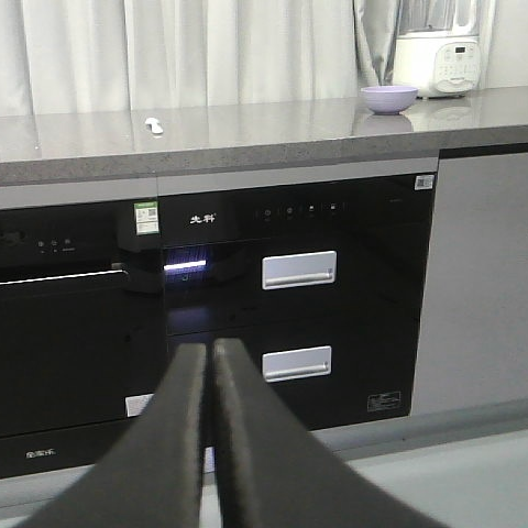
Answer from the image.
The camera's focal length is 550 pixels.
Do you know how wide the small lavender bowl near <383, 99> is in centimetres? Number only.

6

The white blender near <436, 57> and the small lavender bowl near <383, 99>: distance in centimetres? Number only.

34

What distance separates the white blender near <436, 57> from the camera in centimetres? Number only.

149

